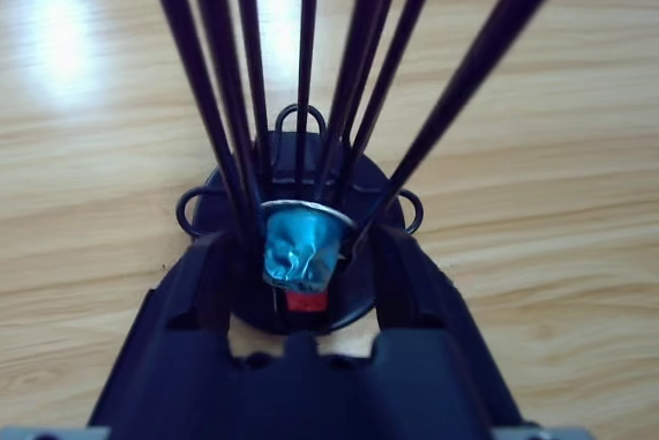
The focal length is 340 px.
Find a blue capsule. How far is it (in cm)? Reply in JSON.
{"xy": [301, 245], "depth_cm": 10.6}
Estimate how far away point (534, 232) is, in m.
0.190
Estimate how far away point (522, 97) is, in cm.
21.2
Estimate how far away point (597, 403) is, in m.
0.168
